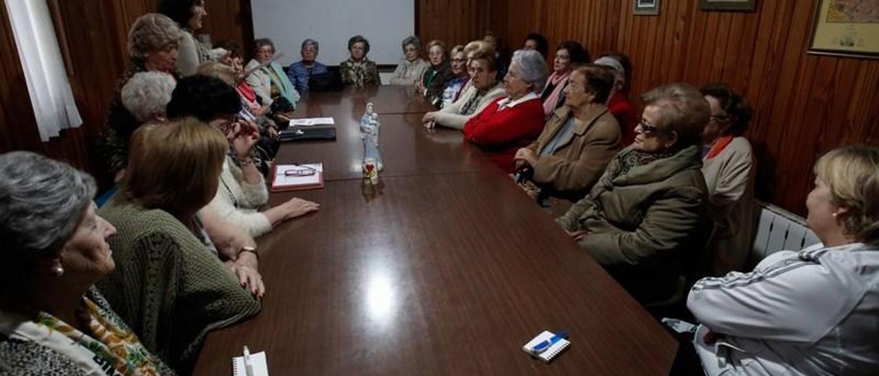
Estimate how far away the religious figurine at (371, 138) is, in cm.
245.3
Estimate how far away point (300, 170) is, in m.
2.201
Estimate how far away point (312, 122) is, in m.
3.275
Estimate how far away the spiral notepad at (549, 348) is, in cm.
106.8
